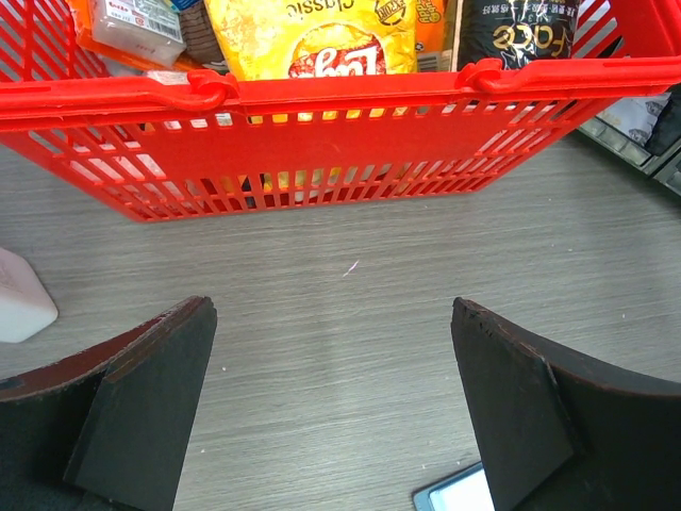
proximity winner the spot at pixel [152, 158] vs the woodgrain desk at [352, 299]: The spot at pixel [152, 158]
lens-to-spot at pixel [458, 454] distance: 39.7cm
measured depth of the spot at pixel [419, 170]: 38.1cm
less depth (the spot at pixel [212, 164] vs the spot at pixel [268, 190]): The spot at pixel [212, 164]
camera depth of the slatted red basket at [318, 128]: 27.4cm
